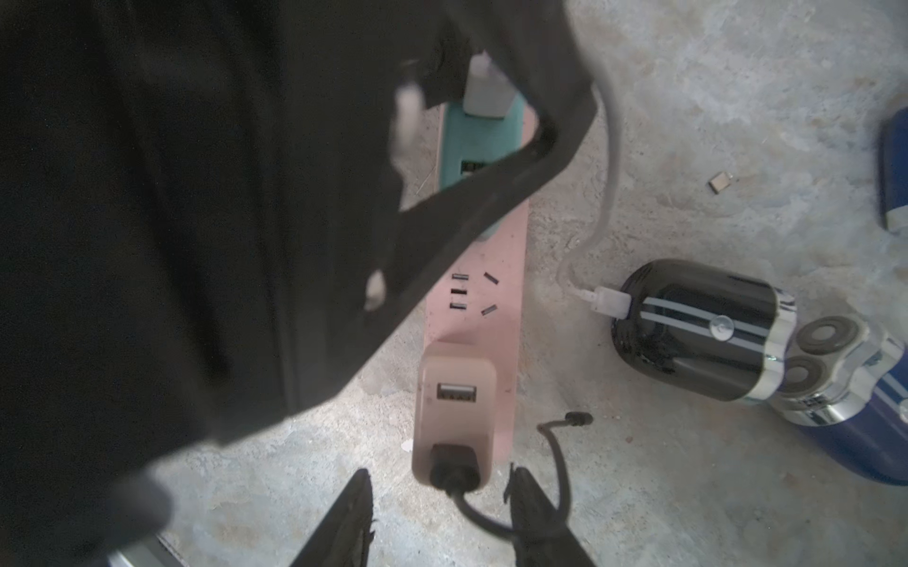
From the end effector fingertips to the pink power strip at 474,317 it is 0.067m.
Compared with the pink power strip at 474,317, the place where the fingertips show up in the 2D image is lower.
